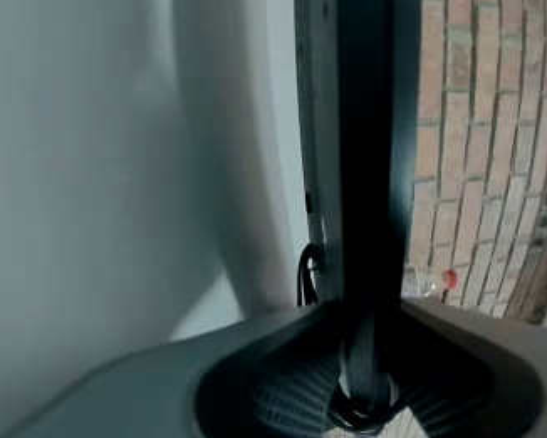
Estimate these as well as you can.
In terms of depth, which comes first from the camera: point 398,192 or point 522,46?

Point 398,192

